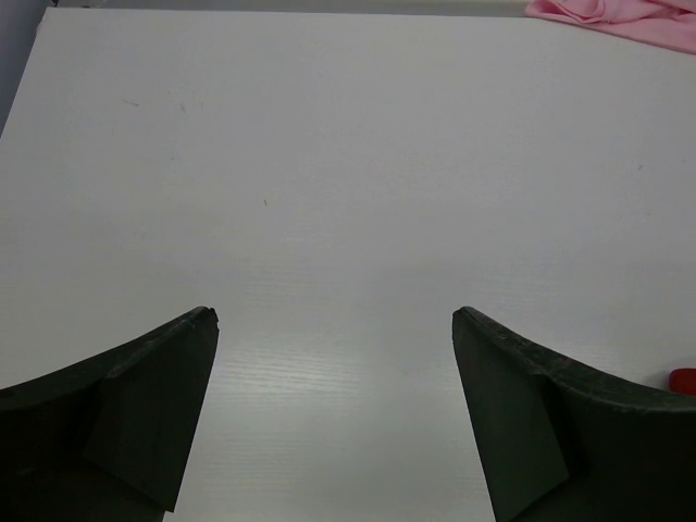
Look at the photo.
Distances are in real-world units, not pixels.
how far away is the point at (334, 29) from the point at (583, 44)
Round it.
I'd say 28 cm.
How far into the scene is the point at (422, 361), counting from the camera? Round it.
Depth: 35 cm.
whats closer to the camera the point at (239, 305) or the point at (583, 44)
The point at (239, 305) is nearer the lens.
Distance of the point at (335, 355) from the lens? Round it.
I'd estimate 36 cm.
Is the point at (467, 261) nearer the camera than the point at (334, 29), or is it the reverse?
Should be the point at (467, 261).
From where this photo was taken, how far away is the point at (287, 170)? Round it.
It's roughly 42 cm from the lens.
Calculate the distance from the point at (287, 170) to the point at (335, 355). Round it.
It comes to 19 cm.
